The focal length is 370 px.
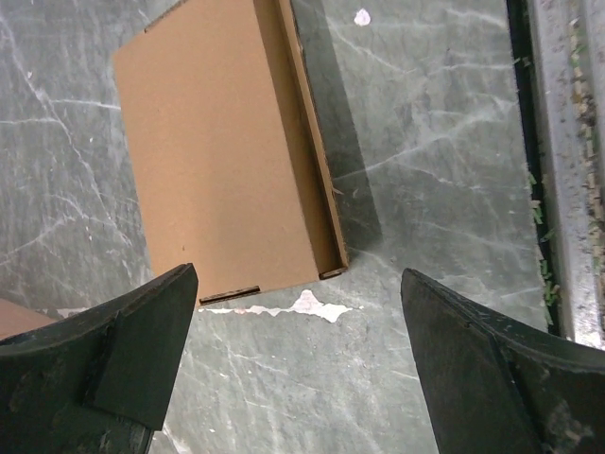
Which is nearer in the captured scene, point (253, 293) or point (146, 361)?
point (146, 361)

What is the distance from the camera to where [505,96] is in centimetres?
18.2

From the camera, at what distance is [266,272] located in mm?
214

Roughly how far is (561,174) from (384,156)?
0.09 metres

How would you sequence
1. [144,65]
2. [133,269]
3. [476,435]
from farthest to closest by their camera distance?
[133,269], [144,65], [476,435]

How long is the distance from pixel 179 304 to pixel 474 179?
15.4 cm

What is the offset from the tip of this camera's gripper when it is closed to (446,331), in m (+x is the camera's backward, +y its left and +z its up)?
(0.048, -0.038, -0.009)

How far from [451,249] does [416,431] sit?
105 millimetres

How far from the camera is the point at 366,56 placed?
0.709 feet

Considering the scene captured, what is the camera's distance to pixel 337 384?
230 mm

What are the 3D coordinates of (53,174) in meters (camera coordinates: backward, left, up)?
(-0.383, 0.260, 0.058)

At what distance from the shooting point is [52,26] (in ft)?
1.24

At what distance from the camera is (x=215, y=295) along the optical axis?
0.23 metres

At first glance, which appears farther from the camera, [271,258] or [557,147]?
[271,258]

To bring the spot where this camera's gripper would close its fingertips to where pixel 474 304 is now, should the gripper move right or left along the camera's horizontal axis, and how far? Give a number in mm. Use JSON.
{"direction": "right", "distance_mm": 47}

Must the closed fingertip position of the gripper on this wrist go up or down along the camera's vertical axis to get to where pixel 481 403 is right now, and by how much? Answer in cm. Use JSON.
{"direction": "down", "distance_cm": 2.0}

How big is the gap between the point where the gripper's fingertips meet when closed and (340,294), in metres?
0.08

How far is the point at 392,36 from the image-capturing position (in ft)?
0.68

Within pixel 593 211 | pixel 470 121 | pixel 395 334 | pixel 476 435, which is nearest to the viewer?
pixel 476 435

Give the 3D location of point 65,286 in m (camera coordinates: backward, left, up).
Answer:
(-0.377, 0.242, -0.058)

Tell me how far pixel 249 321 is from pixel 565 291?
0.19 metres

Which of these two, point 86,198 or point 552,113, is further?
point 86,198

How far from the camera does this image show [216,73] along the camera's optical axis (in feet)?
0.75

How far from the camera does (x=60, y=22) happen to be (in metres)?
0.37

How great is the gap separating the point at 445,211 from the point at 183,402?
248 millimetres

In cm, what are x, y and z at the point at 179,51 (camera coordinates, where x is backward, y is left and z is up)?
(-24.5, 8.1, 11.8)
